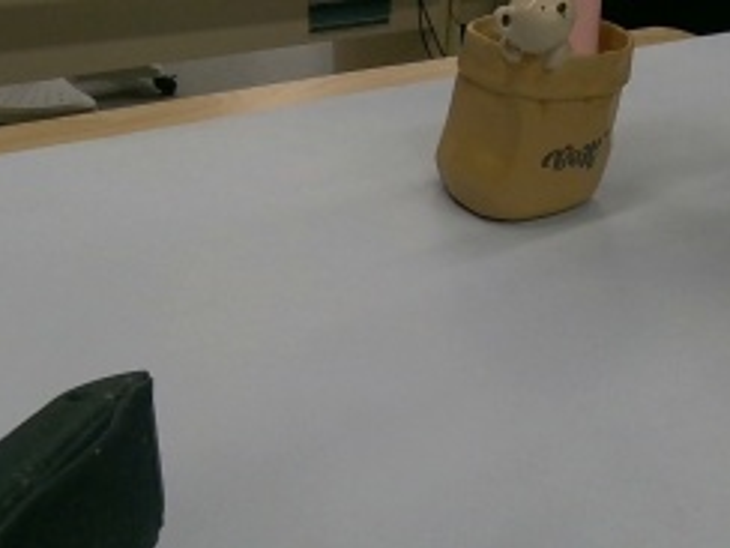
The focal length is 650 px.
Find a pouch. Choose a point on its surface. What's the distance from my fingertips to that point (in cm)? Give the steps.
Where the fingertips would meet: pixel (439, 402), depth ≈ 11.4 cm
Pouch: pixel (531, 130), depth ≈ 28.5 cm
Forward = object depth − fingertip depth = 28.5 − 11.4 = 17.1 cm
Right of the fingertips ≈ 5.5 cm
Down from the fingertips ≈ -10.8 cm
Total distance = √(forward² + right² + down²) = √(17.1² + 5.5² + (-10.8)²) = 21.0 cm
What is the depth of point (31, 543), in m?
0.062
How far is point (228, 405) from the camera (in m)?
0.217
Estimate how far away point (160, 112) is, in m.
0.454
